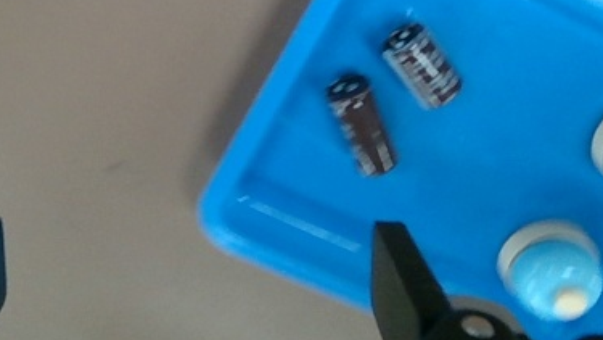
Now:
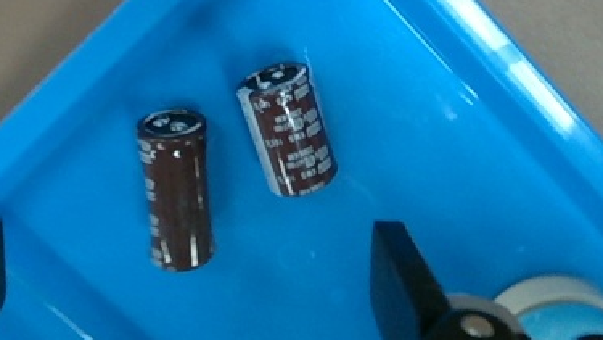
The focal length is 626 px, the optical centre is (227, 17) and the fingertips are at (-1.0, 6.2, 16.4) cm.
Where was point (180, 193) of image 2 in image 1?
[369, 127]
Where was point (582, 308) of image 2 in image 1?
out of view
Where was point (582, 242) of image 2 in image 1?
out of view
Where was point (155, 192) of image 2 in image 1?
[352, 131]
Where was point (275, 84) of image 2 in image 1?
[406, 42]
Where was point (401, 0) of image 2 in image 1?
out of view
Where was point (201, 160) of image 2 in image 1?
[372, 103]
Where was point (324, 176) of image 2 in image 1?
[455, 88]
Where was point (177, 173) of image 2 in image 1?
[364, 116]
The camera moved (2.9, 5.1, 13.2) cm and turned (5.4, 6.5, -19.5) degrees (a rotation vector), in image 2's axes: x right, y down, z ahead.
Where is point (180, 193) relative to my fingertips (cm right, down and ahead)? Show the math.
Same point in image 1: (369, 127)
Lens distortion: small
Corrected for the turn = (369, 127) rotated by (-5.4, -6.5, 19.5) degrees = (245, 216)
Parallax in x = 245 - 180 = 65 px
Pixels from centre = 245 - 227 = 18 px
Depth = (focal length * move right - pixels from centre * move ahead) / parallax = (626 * 2.9 - 18 * 13.2) / 65 = (1815.4 - 237.6) / 65 = 1577.8 / 65 = 24.3 cm
Right of the camera = (x - centre x) * depth / focal length = (180 - 227) * 24.3 / 626 = -1.8 cm
Down from the camera = (y - centre y) * depth / focal length = (193 - 17) * 24.3 / 626 = 6.8 cm
Offset = (right, down, depth) - fingertips = (-1.8, 6.8, 24.3) - (-1.0, 6.2, 16.4) = (-0.8, 0.6, 7.9) cm
Would the fingertips close on that exact spot? no
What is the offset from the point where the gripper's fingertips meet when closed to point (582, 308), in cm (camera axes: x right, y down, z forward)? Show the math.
Same point in image 1: out of view, so can't triangulate
Depth by eye: about 26.0 cm
Right of the camera: about 15.0 cm
Down from the camera: about 12.2 cm
Offset = (right, down, depth) - fingertips = (15.0, 12.2, 26.0) - (-1.0, 6.2, 16.4) = (16.0, 6.0, 9.6) cm
Would the fingertips close on that exact spot? no
